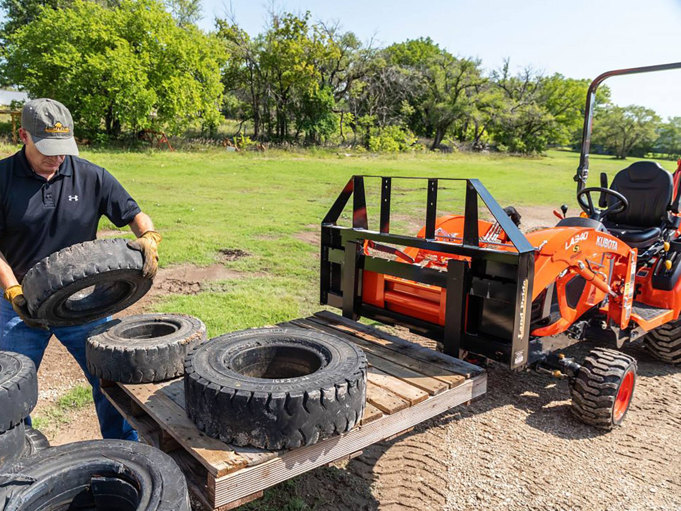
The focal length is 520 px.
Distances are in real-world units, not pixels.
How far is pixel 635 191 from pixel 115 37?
100 ft

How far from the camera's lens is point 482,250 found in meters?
3.24

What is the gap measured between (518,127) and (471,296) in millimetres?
53772

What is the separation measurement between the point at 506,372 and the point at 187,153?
2713cm

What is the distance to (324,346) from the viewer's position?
9.13 feet

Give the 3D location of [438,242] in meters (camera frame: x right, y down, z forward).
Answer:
(0.65, -0.09, 3.46)

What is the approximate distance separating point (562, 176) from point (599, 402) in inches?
1185

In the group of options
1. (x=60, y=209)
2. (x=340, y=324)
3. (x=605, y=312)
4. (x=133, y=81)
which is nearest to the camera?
(x=60, y=209)

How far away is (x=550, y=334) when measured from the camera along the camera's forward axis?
12.7 feet

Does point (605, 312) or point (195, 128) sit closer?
point (605, 312)

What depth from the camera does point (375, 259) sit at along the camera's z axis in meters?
3.87

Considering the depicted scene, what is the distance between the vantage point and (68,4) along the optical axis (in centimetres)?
4294

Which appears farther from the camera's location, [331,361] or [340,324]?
[340,324]

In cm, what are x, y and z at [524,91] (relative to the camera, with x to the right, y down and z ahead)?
(2124, -1894, 6012)

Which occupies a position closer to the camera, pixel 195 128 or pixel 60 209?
pixel 60 209

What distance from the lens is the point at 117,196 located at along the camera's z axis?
11.1ft

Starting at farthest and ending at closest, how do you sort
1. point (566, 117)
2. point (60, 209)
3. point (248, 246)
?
point (566, 117) → point (248, 246) → point (60, 209)

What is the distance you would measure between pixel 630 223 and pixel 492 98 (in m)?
49.7

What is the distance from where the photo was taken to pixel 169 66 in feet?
102

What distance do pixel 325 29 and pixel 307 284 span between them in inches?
1443

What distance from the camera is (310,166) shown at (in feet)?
87.8

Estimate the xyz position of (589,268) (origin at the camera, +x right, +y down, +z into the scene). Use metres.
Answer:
(1.92, 0.10, 4.02)

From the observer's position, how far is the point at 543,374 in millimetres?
5109
